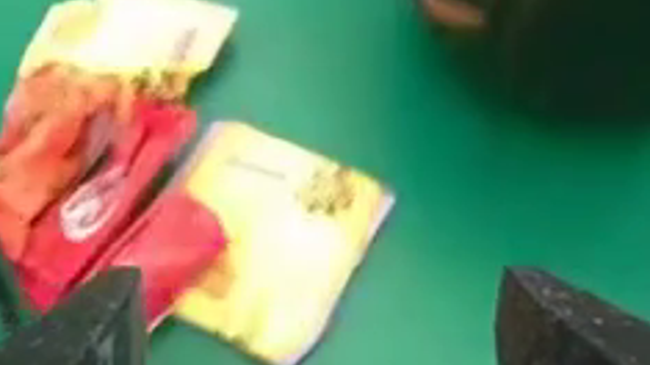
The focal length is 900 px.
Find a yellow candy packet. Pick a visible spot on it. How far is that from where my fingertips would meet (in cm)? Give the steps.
Where the fingertips would meet: pixel (324, 313), depth: about 10.9 cm
Yellow candy packet: pixel (139, 31), depth: about 37.2 cm
Ahead = object depth - fingertip depth = 37.2 - 10.9 = 26.3 cm
Right of the fingertips: about -5.1 cm
Down from the fingertips: about -7.2 cm
Distance = sqrt(ahead^2 + right^2 + down^2) = sqrt(26.3^2 + (-5.1)^2 + (-7.2)^2) = 27.7 cm
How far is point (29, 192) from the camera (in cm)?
32.6
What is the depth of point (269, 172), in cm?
34.5
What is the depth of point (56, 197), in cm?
33.1
